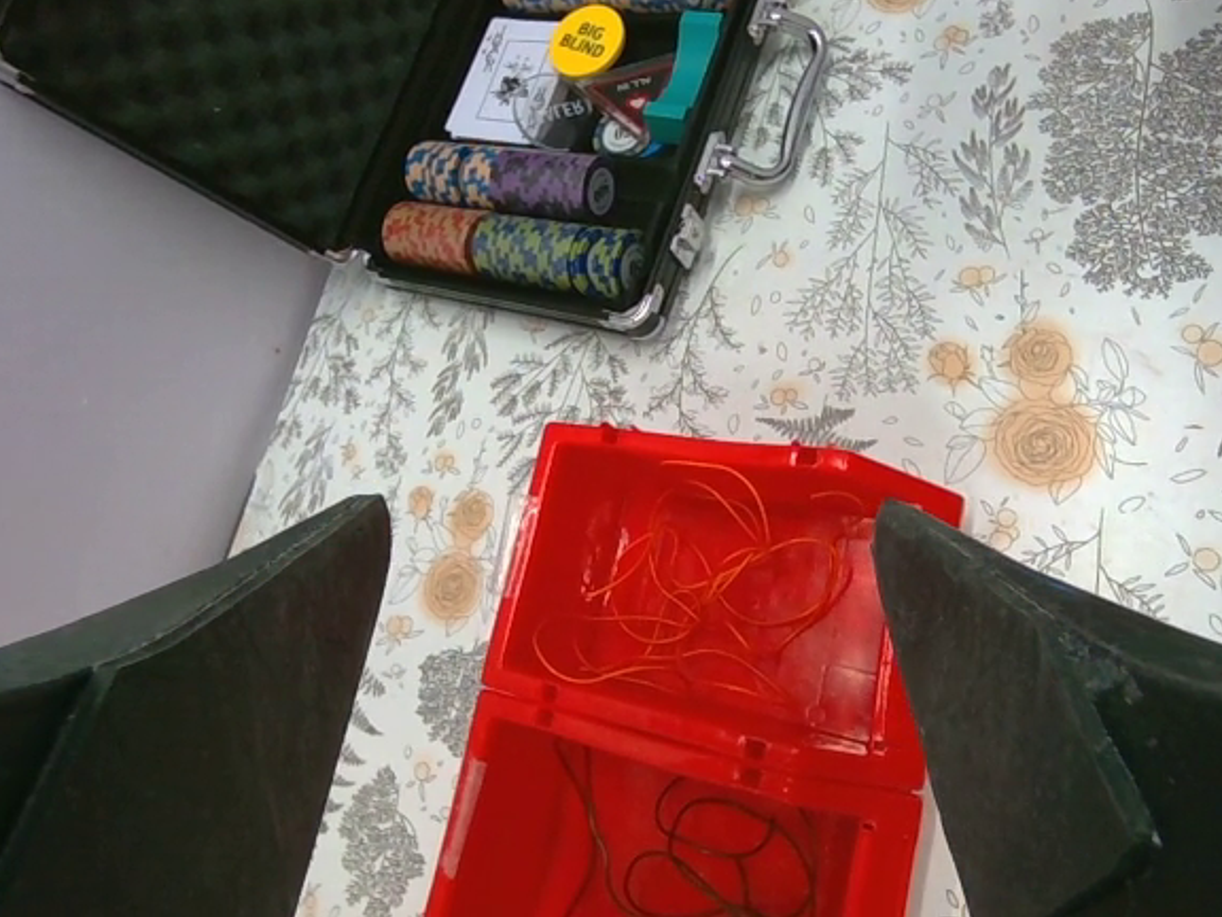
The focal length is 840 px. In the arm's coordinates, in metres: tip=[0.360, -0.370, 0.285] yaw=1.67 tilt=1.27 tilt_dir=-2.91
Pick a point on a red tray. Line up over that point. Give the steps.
Red tray: at (822, 710)
Going straight down, the gripper lands at: (860, 651)
Gap right in the picture ≈ -0.018 m
Gap up in the picture ≈ -0.024 m
Picture right, in the arm's axes = (cos(yaw), sin(yaw)) = (cos(1.67), sin(1.67)) = (-0.099, 0.995)
Picture up, in the arm's axes = (-sin(yaw), cos(yaw)) = (-0.995, -0.099)
Move = gap right · picture right + gap up · picture up = -0.018 · (-0.099, 0.995) + (-0.024) · (-0.995, -0.099) = (0.026, -0.016) m
Target = tip + move = (0.360, -0.370) + (0.026, -0.016) = (0.386, -0.386) m
Distance to move = √(0.026² + (-0.016)²) = 0.031 m
Lined up before the move (within 0.02 m)? 0.031 ≥ 0.02, so no
